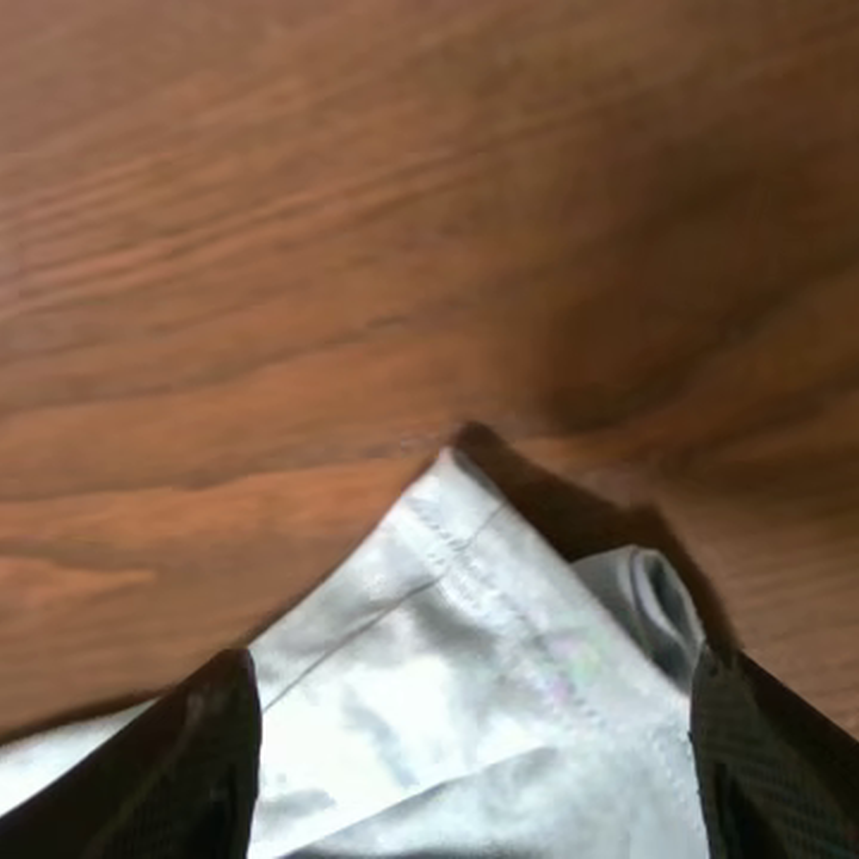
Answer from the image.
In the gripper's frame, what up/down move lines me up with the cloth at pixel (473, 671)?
4.3 cm down
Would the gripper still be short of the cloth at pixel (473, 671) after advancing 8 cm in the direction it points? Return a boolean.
False
